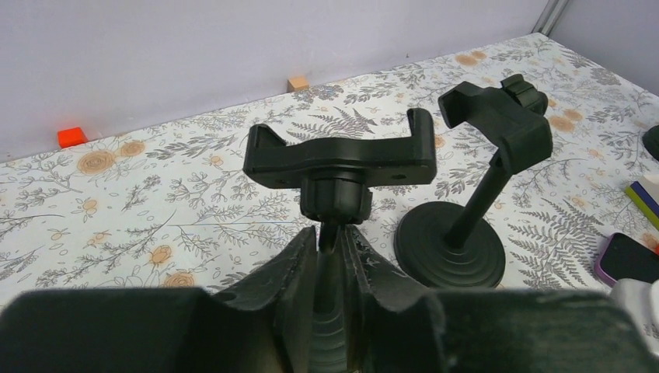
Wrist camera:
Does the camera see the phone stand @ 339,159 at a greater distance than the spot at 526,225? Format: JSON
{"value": false}
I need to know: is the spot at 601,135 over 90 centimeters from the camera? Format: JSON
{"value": false}
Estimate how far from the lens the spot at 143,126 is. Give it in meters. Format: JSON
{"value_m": 0.453}
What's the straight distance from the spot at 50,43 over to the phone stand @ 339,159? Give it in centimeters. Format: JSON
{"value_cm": 37.8}
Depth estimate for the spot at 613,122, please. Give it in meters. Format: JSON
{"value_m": 0.526}
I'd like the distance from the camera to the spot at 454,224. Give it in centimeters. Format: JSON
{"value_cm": 31.8}
